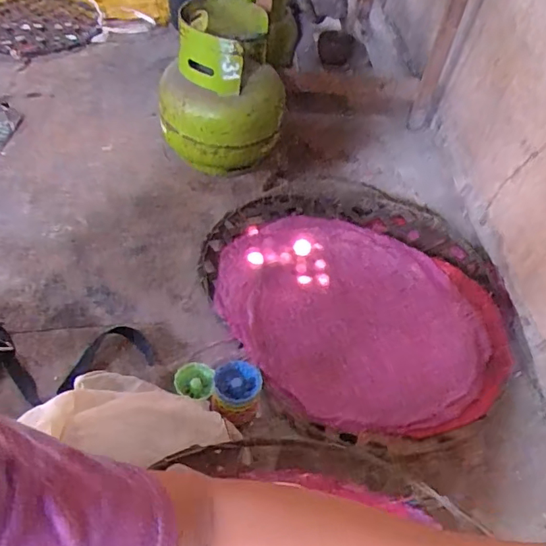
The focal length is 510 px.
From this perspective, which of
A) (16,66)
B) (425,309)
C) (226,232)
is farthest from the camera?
(16,66)

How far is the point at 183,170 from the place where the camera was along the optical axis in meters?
1.09

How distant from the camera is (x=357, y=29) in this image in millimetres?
1691

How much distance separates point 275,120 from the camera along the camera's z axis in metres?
1.04

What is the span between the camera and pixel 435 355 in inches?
31.51

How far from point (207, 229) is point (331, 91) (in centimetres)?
58.2

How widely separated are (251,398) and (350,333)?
0.24 metres

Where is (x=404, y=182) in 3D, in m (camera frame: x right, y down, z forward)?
(0.305, -0.210, 1.220)

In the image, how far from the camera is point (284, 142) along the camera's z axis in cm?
126.0

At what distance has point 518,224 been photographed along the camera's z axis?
3.066 feet

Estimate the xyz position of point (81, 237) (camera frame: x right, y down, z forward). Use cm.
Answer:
(-34.6, -6.4, 91.3)

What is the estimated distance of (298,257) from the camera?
906mm

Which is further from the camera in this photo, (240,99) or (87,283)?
(240,99)

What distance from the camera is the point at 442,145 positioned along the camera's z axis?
1298 millimetres

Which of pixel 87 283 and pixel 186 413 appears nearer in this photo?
pixel 186 413

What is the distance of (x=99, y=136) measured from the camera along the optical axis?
108.8 centimetres

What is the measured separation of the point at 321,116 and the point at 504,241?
0.62 metres

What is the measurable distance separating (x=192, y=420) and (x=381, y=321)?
395 millimetres

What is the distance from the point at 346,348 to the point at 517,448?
28.7cm

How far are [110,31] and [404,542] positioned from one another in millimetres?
1372

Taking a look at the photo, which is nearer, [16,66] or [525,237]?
[525,237]

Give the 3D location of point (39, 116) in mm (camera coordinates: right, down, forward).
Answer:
(-518, -347, 1122)

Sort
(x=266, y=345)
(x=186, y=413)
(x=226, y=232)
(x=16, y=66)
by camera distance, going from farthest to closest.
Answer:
(x=16, y=66)
(x=226, y=232)
(x=266, y=345)
(x=186, y=413)
